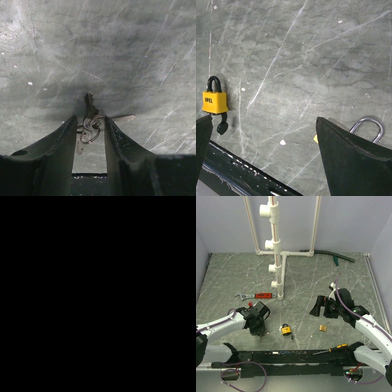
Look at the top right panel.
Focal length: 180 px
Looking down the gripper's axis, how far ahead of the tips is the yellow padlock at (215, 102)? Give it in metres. 0.10 m along the approach axis.
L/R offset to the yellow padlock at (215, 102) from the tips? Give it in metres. About 0.09 m to the left, I think.
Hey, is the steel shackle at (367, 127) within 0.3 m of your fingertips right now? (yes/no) Yes
